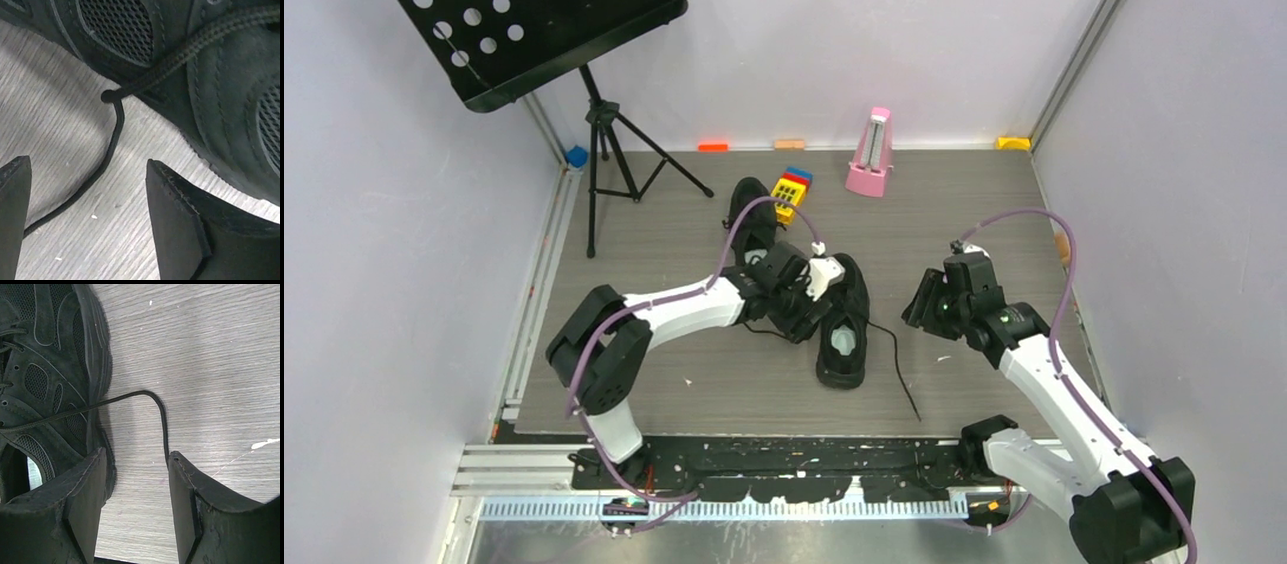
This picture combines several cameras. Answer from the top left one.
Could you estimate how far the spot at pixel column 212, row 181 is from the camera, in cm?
20.4cm
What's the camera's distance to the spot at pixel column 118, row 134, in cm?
18.0cm
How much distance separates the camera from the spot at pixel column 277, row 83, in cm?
8.9cm
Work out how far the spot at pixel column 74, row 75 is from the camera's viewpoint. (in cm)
16.7cm
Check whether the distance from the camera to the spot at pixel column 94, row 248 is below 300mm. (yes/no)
Yes
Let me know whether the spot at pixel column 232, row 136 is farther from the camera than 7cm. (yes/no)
Yes
